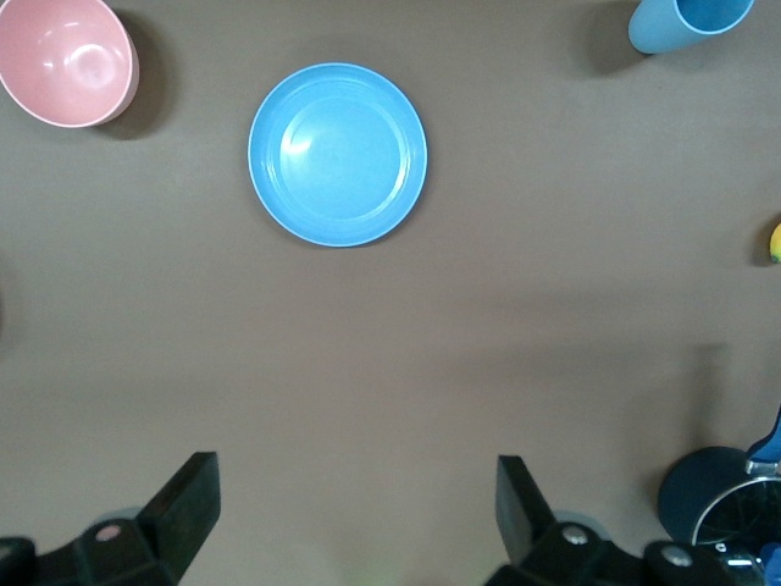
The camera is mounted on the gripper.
The blue plate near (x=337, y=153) lies to the gripper's left.
The remaining forward travel before the fingers are even with the blue plate is 400 millimetres.
Looking through the wrist camera, the vertical separation between the gripper's forward line and the blue plate is 177 millimetres up.
